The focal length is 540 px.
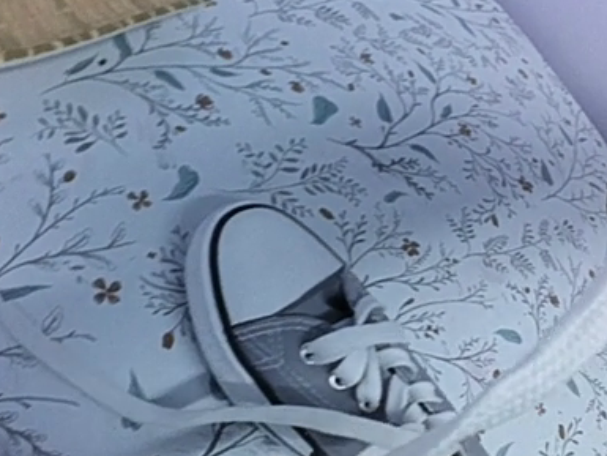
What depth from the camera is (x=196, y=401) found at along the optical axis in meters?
0.23

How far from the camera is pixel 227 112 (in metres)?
0.33

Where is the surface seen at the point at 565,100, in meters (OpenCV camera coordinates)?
(0.335, -0.161, 0.619)

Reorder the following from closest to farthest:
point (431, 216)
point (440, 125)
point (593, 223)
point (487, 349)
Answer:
1. point (487, 349)
2. point (431, 216)
3. point (440, 125)
4. point (593, 223)

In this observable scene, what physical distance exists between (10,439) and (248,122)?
0.747 feet

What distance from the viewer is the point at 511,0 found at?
71.9 cm

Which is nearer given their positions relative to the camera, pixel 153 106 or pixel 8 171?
pixel 8 171

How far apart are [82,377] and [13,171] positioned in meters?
0.11

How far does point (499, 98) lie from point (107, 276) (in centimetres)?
43.4

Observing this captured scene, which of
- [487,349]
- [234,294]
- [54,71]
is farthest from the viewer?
[487,349]

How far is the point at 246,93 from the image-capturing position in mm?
345

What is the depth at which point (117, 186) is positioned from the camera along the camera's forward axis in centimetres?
26.4

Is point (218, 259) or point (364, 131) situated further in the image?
point (364, 131)

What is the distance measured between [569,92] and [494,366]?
522 mm

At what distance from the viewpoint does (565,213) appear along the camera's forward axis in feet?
1.52

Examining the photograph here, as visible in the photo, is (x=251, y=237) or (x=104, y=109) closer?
(x=251, y=237)

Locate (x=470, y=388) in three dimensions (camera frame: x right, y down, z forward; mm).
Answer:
(100, 97, 304)

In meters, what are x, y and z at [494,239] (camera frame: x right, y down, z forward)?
(0.144, 0.009, 0.390)

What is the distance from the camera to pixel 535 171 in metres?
0.48

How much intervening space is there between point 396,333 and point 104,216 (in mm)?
149

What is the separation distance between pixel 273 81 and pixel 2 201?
20.2cm

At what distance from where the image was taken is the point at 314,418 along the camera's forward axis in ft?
0.65

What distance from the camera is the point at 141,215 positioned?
0.26 m
